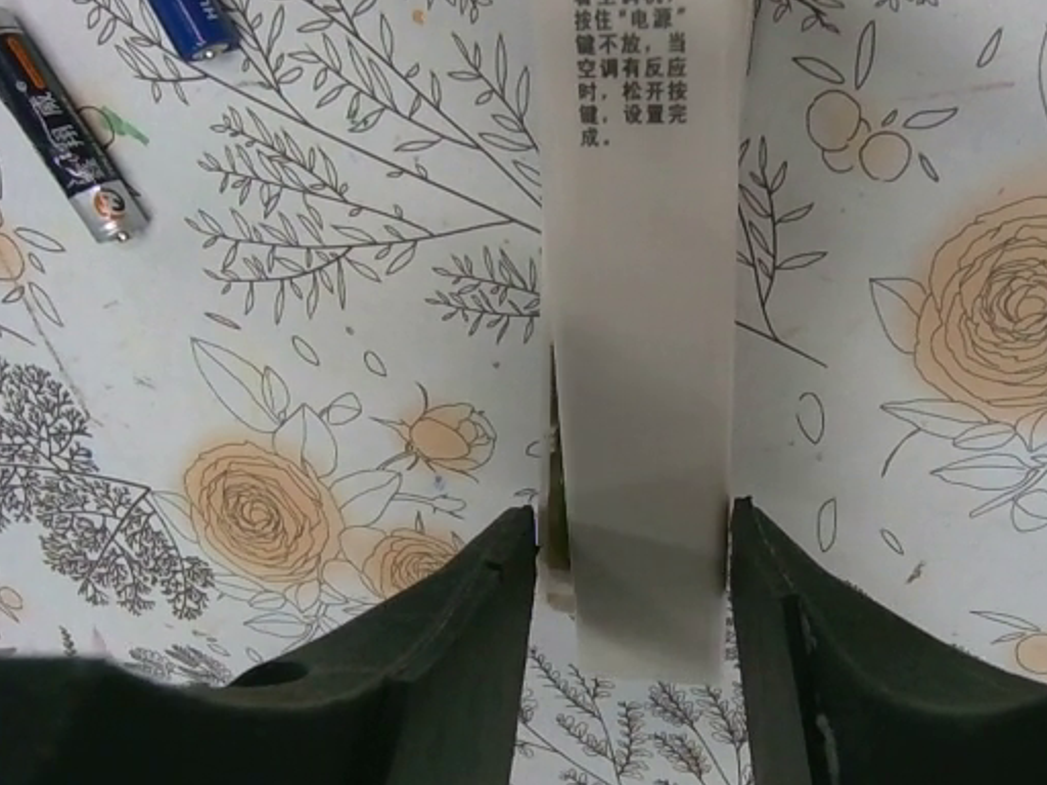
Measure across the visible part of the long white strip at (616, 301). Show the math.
Real size ≈ 2.8 cm
Opposite edges: (549, 301), (733, 301)
Size in the image = 733 − 549 = 184 px
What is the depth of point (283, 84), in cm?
14.5
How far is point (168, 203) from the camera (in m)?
0.16
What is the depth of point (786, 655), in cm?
9.3
